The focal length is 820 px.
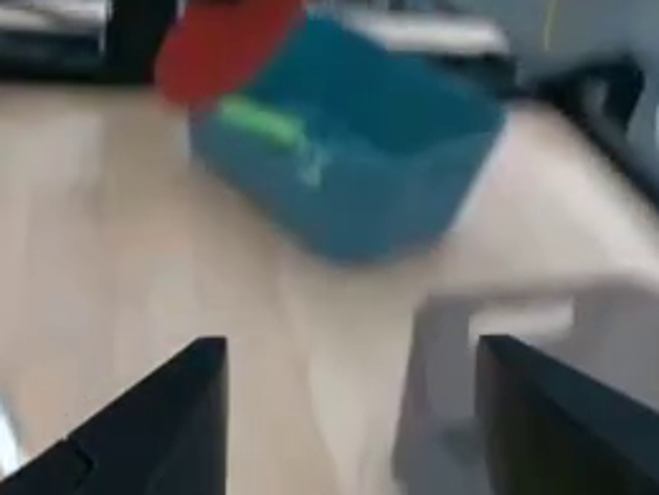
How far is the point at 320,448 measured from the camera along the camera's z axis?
38.5 centimetres

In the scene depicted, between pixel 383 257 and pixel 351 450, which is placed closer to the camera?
pixel 351 450

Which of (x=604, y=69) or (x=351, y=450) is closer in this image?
(x=351, y=450)

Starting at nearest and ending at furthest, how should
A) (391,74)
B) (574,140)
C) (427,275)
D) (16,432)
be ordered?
(16,432), (427,275), (391,74), (574,140)

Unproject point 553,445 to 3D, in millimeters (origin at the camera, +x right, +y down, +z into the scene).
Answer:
(22, 20, 85)

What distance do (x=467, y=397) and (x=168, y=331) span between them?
15.5cm

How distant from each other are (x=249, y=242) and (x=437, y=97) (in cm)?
16.9

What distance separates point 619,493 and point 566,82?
0.710 meters

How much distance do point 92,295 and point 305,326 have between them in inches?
4.58

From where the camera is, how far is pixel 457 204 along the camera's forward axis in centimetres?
52.1

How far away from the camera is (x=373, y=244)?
49.7 centimetres

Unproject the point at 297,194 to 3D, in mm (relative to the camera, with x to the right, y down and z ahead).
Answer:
(-20, -32, 495)

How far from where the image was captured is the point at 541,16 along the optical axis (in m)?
3.501

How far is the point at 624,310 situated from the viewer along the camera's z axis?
39.6cm

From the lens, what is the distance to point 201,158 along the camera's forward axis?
0.569m

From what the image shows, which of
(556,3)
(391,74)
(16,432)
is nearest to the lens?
(16,432)

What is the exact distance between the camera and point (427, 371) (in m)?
0.378

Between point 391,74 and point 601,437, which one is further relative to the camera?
point 391,74

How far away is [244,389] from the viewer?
0.405m

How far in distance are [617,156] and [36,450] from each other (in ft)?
1.647

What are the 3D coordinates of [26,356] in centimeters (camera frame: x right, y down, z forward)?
(-14.8, 5.3, 39.3)

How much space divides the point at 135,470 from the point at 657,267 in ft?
1.795

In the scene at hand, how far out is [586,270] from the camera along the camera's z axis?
0.545 m
